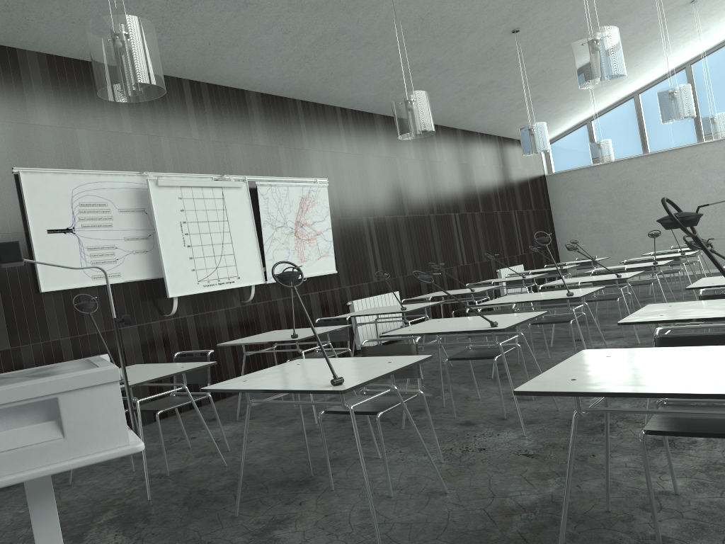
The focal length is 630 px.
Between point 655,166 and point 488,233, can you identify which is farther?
point 655,166

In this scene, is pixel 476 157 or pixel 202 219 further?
pixel 476 157

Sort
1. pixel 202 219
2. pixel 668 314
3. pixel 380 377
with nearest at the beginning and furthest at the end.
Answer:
1. pixel 380 377
2. pixel 668 314
3. pixel 202 219

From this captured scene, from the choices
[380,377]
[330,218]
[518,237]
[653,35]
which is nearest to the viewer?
[380,377]

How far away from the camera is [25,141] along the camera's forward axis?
5032 millimetres

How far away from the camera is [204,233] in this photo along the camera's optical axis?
603 cm

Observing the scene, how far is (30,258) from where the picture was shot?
492cm

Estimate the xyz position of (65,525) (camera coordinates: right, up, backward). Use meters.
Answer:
(-1.57, -1.34, -3.32)

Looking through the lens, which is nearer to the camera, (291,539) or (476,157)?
(291,539)

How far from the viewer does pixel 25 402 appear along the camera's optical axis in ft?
6.09

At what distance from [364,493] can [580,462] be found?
109 cm

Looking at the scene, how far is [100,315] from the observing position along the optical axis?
17.4 feet

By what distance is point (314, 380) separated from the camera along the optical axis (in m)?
2.79

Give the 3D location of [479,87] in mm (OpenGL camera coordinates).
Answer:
(1796, 2826, -9622)

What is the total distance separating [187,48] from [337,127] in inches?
106

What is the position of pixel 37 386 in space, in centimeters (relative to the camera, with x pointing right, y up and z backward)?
(-97, -34, -186)

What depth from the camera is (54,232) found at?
5064 millimetres

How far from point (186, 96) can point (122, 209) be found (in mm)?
1515

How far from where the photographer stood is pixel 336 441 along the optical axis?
416 centimetres

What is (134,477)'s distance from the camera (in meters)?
4.02

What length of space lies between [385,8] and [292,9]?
1.13 metres

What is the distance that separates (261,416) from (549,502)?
118 inches

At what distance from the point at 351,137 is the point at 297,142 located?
1116 mm
